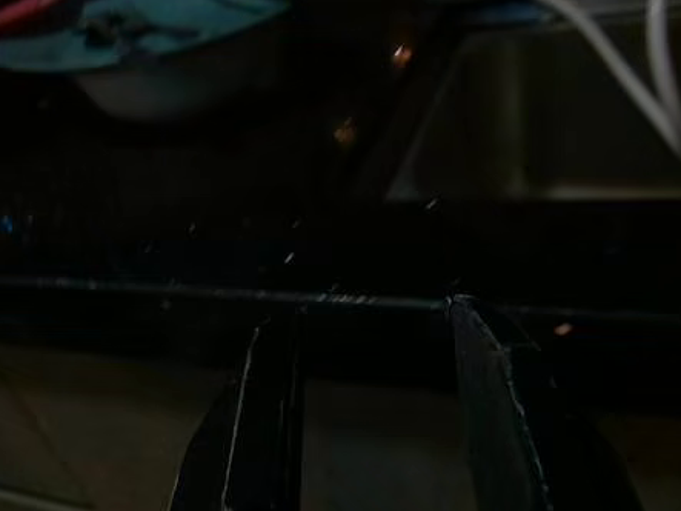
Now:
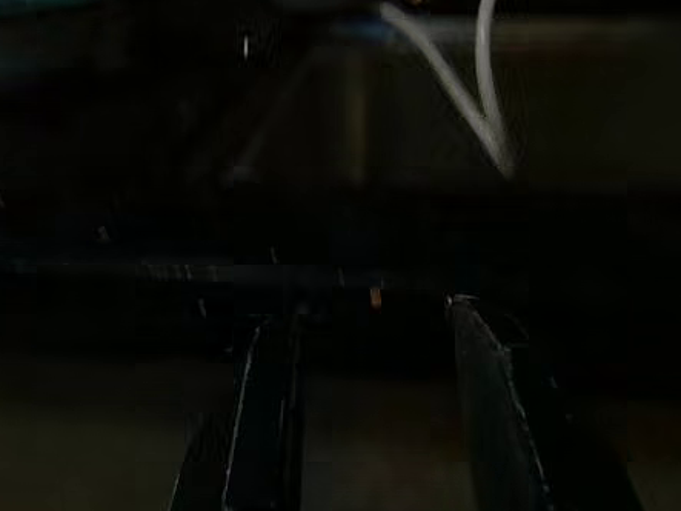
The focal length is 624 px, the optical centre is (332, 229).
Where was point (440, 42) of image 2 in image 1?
[603, 20]
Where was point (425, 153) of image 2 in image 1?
[588, 139]
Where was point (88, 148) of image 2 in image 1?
[260, 170]
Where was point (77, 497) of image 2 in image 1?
hidden
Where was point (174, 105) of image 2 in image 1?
[335, 118]
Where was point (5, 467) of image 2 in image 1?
hidden
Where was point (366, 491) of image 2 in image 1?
out of view
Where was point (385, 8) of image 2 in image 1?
out of view
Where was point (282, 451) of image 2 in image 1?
on the gripper
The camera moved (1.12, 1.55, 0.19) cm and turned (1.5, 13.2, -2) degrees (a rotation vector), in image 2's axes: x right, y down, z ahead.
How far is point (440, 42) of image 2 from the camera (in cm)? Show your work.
Match in image 1: (603, 20)
Lens distortion: small
Corrected for the turn = (603, 20) rotated by (-1.5, -13.2, 2) degrees = (450, 58)
Disparity in y = 58 - 42 = 16 px
Pixels from centre = 58 - 229 = -171 px
Depth = (focal length × move down - pixels from centre × move ahead) / disparity = (624 × 1.55 - (-171) × 0.19) / 16 = (967.2 - (-32.49)) / 16 = 999.69 / 16 = 62.5 cm
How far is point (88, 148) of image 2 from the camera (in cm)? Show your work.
Match in image 1: (260, 170)
Lens distortion: small
Corrected for the turn = (260, 170) rotated by (-1.5, -13.2, 2) degrees = (110, 179)
Disparity in y = 179 - 148 = 31 px
Pixels from centre = 179 - 229 = -50 px
Depth = (focal length × move down - pixels from centre × move ahead) / disparity = (624 × 1.55 - (-50) × 0.19) / 31 = (967.2 - (-9.5)) / 31 = 976.7 / 31 = 31.5 cm
